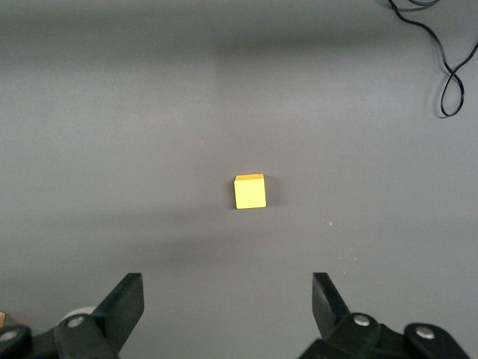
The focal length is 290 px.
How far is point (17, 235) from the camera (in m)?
0.58
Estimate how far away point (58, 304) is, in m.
0.60
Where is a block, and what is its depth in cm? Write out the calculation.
Pixel: (249, 186)
Edges: (235, 192), (264, 190)
Span in pixels = √((264 − 235)² + (192 − 190)²) = 29 px
Actual span ≈ 4.9 cm
Distance = focal length × actual span / span in pixels = 290 × 4.9 / 29 = 49.0 cm
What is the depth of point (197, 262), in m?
0.58
